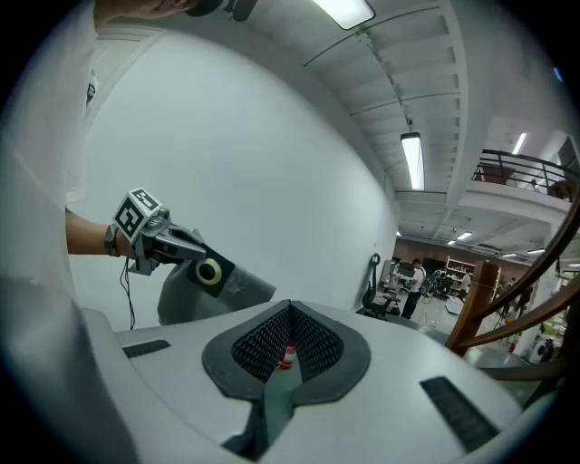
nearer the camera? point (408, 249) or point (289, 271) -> Point (289, 271)
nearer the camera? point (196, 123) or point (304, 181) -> Point (196, 123)
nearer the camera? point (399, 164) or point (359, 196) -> Point (359, 196)
